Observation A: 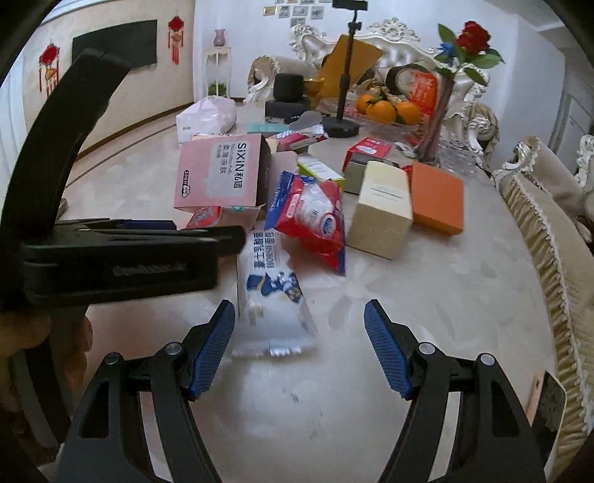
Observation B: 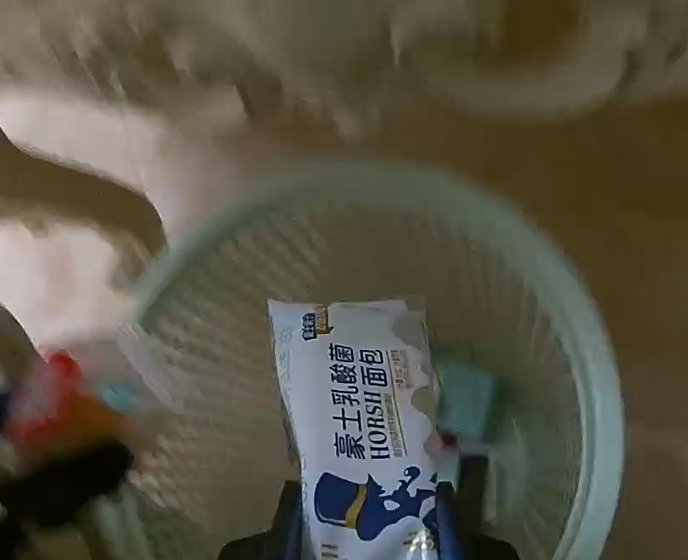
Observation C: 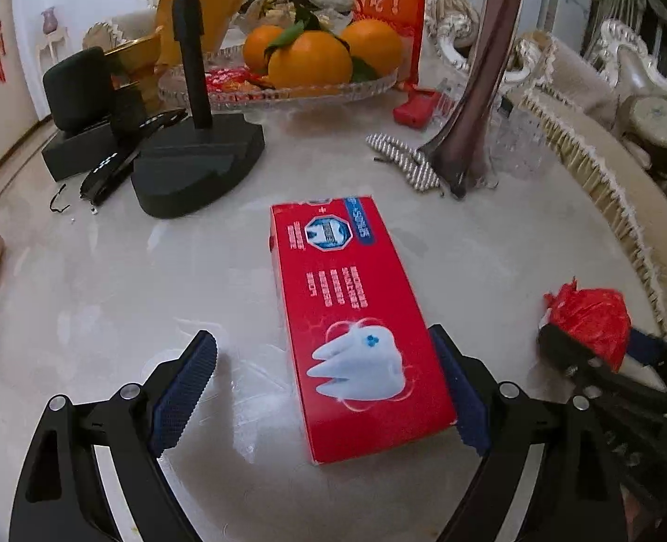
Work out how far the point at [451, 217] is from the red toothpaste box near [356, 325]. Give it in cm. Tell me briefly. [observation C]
Straight line: 12.6 centimeters.

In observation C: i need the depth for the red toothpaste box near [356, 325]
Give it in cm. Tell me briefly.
Close to 9.3 centimeters.

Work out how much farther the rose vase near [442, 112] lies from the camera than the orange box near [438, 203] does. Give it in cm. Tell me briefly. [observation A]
Just about 11.9 centimeters.

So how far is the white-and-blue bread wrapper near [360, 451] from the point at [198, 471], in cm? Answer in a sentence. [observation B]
It's about 18.6 centimeters.

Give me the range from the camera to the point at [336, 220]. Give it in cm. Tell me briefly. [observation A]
Around 17.3 centimeters.

